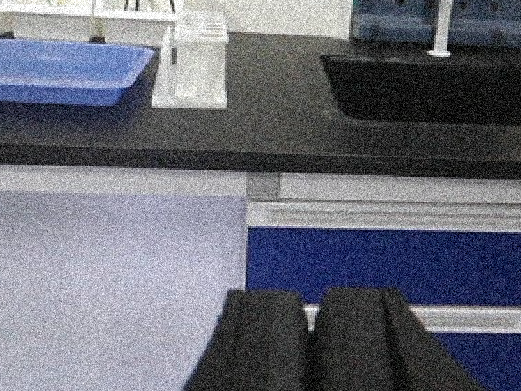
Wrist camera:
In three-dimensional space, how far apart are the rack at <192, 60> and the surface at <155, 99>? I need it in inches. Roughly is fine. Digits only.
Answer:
3
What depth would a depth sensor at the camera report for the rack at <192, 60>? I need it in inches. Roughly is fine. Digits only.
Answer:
36
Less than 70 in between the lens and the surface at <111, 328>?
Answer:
Yes
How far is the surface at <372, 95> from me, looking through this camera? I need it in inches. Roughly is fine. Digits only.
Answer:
51
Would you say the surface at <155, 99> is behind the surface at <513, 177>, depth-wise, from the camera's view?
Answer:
Yes
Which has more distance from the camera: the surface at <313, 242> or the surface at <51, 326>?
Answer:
surface at <51, 326>
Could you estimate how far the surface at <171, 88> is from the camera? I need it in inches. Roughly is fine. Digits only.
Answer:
37
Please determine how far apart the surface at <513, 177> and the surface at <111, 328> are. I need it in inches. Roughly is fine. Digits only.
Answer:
33
